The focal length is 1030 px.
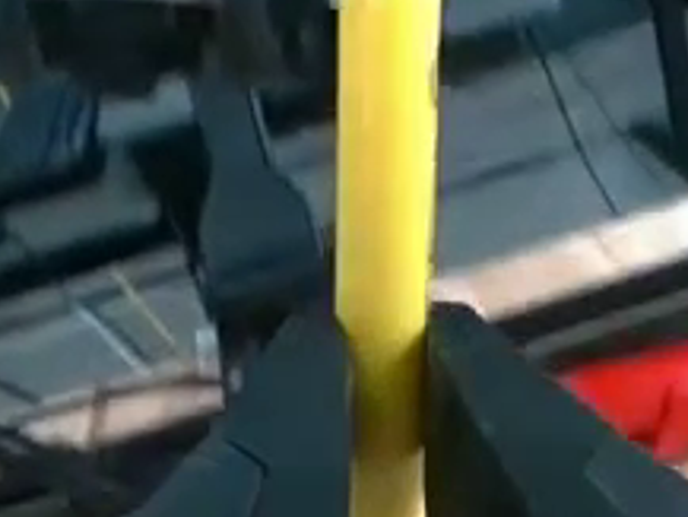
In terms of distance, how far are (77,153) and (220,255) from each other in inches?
20.26

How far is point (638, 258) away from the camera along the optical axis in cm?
74.0

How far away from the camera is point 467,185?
9.520 feet

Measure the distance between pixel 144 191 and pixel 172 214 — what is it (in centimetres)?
5.3

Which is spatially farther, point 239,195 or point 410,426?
point 239,195

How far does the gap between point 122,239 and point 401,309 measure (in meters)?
0.88

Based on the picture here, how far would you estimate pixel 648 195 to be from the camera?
2596 mm

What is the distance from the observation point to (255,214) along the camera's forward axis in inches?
23.26

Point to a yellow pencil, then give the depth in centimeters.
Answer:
[391, 176], 9.6 centimeters

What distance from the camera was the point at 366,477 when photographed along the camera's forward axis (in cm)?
10.4

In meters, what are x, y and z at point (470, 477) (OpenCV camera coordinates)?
(0.010, 0.018, 0.086)

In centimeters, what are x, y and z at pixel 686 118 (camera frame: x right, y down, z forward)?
(87.0, -35.9, 264.2)

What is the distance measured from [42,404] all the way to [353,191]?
72.2 cm

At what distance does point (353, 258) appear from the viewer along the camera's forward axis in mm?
99

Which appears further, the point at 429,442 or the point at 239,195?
the point at 239,195

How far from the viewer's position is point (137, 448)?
667 mm

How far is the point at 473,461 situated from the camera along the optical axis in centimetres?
8.4
